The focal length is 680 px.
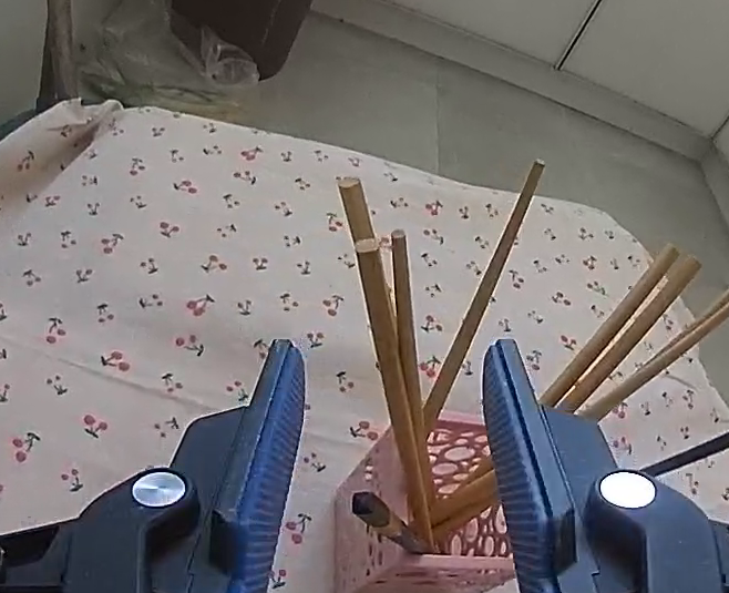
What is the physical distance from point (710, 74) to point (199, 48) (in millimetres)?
981

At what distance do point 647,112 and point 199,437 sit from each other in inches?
54.60

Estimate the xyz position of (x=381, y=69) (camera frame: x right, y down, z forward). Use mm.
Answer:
(29, -402, 1168)

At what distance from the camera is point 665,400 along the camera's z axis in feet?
1.635

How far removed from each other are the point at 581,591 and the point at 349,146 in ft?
3.186

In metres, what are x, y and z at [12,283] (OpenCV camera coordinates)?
(-0.215, -0.002, 0.379)

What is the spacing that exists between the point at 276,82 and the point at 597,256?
643 mm

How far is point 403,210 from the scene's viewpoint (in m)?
0.530

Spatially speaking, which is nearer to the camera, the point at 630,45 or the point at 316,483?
the point at 316,483

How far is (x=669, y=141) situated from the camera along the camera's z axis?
1331mm

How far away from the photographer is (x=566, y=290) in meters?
0.540

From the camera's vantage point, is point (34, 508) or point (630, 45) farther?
point (630, 45)

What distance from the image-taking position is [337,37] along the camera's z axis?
1170 millimetres

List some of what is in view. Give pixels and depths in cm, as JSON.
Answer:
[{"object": "tablecloth", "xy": [132, 312], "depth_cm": 39.9}, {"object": "holder", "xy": [453, 573], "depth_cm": 28.2}]

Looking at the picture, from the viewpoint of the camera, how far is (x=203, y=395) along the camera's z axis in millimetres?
384

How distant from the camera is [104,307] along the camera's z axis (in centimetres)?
39.4

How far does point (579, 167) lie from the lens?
3.928ft

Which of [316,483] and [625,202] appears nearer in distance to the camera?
[316,483]
